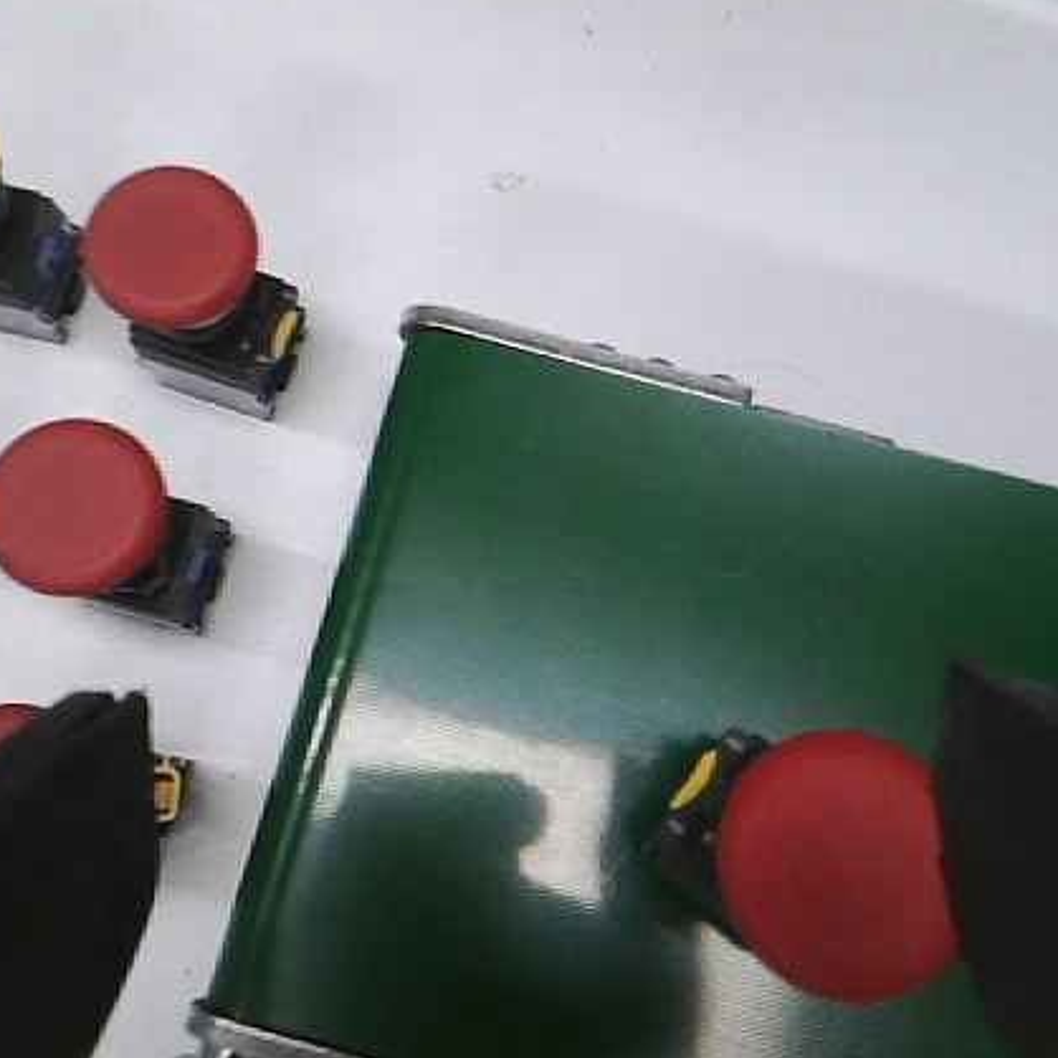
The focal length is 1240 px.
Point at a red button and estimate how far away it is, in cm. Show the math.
Position in the image: (170, 239)
Edges: (84, 248), (256, 248)
Apparent span = 256 - 84 = 172 px
Real span ≈ 3.7 cm
Depth = focal length * real span / apparent span = 1240 * 3.7 / 172 = 26.7 cm
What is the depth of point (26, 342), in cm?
34.1
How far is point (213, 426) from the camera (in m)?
0.34
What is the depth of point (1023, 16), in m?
0.38
